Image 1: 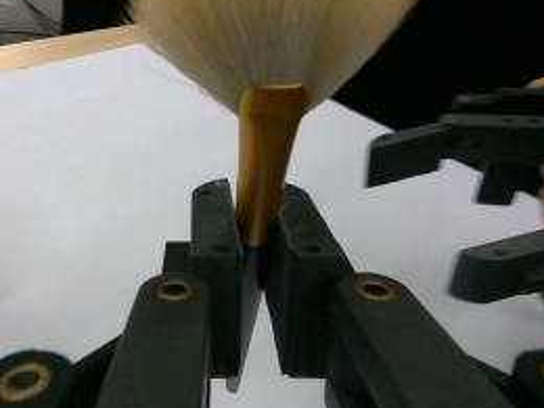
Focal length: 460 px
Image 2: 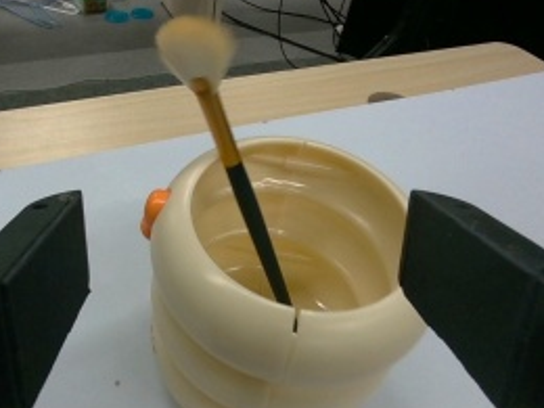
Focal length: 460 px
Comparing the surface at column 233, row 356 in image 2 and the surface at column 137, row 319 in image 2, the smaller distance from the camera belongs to the surface at column 233, row 356 in image 2.
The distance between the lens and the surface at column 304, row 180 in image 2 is 20.8 centimetres.
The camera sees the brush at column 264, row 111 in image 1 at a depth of 8.1 centimetres.
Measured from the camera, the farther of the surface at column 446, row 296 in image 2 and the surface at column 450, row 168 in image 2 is the surface at column 450, row 168 in image 2.
